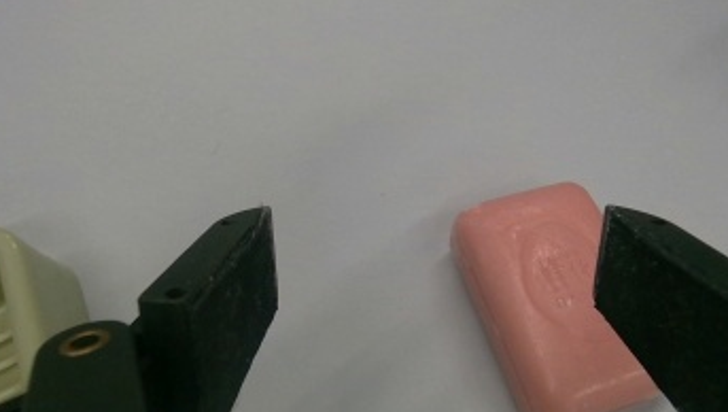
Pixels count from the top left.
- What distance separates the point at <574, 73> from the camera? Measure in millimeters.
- ~239 millimeters.
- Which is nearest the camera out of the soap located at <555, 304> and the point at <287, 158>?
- The soap located at <555, 304>.
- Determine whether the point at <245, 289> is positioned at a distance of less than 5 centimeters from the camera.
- No.
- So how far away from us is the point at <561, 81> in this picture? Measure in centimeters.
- ~23.5 centimeters.
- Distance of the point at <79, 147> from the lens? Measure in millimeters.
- ~220 millimeters.
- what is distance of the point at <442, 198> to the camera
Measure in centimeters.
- ~19.8 centimeters.
